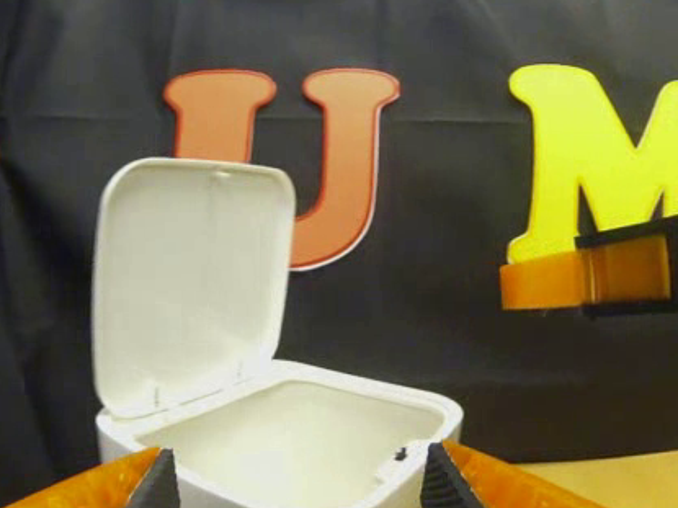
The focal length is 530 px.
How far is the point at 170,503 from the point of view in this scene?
129mm

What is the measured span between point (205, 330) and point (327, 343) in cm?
31.7

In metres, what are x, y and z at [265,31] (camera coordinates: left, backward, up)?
(0.096, -0.637, 0.338)

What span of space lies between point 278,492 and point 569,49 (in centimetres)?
67.6

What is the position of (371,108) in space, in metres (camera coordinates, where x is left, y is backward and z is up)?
(-0.042, -0.628, 0.206)

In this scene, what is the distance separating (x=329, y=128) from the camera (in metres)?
0.633

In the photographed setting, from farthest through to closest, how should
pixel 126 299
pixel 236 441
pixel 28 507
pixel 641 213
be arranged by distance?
pixel 641 213
pixel 236 441
pixel 126 299
pixel 28 507

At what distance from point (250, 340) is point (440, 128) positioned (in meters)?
0.385

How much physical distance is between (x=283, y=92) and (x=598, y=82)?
16.39 inches

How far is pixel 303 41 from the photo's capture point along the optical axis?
63.6 centimetres

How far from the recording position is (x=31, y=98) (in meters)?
0.623

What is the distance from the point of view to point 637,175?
1.920 feet

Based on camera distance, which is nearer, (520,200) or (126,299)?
(126,299)

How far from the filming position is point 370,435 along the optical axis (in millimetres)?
394

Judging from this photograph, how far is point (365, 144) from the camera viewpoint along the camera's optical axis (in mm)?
631

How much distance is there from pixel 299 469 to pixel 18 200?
22.14 inches

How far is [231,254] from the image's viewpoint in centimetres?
36.2

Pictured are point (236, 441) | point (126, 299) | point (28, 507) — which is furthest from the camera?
point (236, 441)

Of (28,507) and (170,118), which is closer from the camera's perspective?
(28,507)

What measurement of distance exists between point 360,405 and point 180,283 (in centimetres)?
18.2

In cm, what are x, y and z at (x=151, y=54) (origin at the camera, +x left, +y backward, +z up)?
(25.8, -64.1, 31.3)

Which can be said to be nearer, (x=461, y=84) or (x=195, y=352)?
(x=195, y=352)

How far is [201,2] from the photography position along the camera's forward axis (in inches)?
25.09
